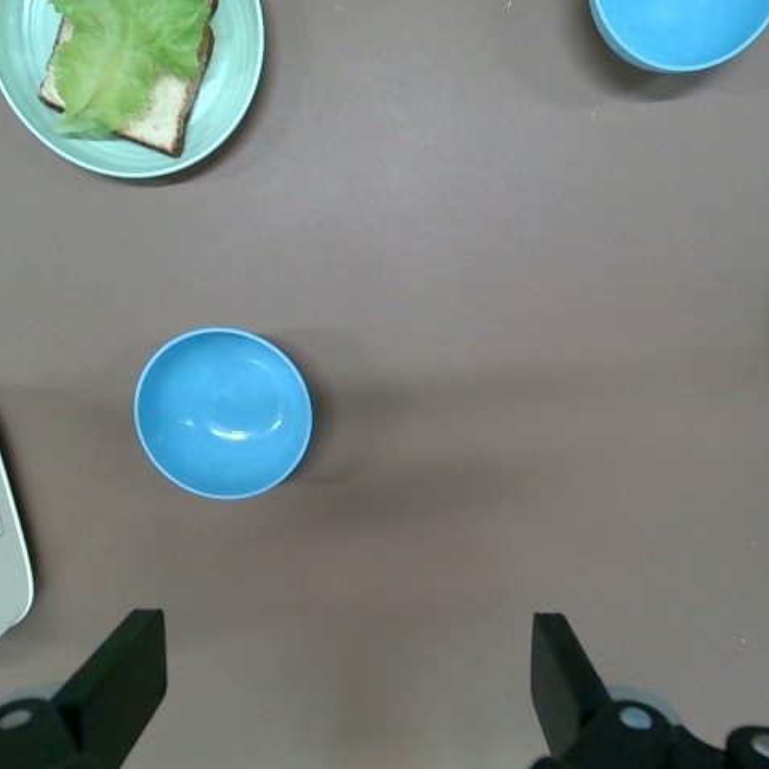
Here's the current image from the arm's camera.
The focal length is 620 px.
> Determine if the end effector, advanced 0.46 m along its pointing direction, would still be short of the blue bowl located at (223, 401).
A. Yes B. No
B
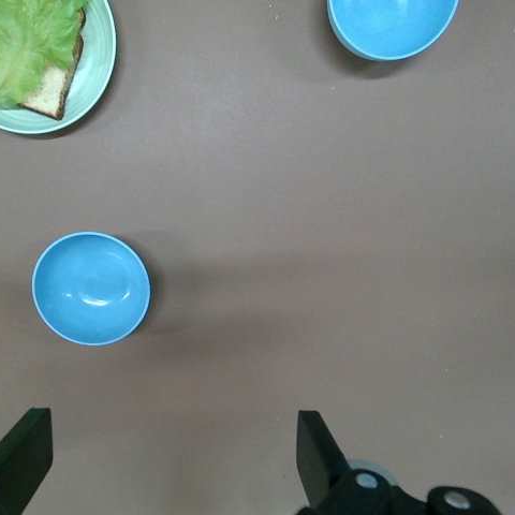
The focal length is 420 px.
> Determine if the end effector, advanced 0.24 m along its pointing direction, would still be short of the blue bowl located at (90, 281).
A. No B. Yes
B
